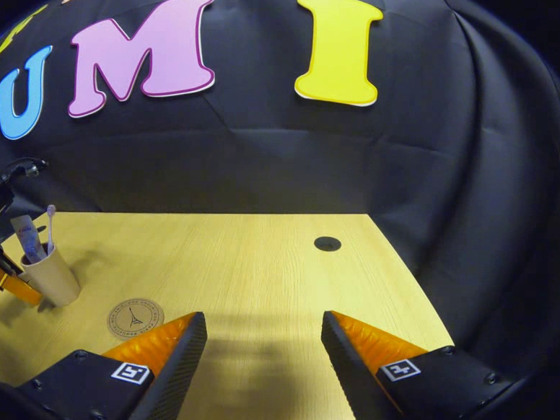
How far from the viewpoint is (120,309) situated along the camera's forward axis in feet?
0.85

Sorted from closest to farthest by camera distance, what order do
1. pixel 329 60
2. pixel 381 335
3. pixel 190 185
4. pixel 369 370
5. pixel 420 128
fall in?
pixel 369 370, pixel 381 335, pixel 329 60, pixel 420 128, pixel 190 185

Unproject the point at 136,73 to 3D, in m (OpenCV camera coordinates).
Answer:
(-0.284, -0.324, 0.326)

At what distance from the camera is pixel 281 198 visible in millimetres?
534

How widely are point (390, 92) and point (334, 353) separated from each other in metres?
0.49

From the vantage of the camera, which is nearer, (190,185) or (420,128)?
(420,128)

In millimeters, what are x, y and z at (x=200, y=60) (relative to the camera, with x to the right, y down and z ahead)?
(-143, -326, 338)

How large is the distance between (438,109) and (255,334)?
584 millimetres

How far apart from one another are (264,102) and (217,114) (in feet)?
0.31

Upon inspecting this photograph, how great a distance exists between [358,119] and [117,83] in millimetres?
513

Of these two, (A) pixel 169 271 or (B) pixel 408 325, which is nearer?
(B) pixel 408 325

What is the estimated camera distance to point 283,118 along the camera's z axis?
42.1 cm

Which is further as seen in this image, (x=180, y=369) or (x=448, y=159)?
(x=448, y=159)

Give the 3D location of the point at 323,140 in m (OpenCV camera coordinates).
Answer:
(0.090, -0.160, 0.447)

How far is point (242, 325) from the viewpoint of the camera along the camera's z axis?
0.26m

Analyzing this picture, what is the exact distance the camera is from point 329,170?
0.49 metres

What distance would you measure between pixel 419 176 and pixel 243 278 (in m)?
0.46

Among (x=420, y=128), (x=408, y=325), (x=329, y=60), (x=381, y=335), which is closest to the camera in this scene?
(x=381, y=335)

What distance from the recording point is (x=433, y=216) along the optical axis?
470mm

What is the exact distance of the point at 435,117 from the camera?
1.272 ft

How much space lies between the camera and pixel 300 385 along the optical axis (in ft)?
0.58

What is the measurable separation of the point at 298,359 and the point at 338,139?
0.43 m

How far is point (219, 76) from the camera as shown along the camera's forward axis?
1.191 feet
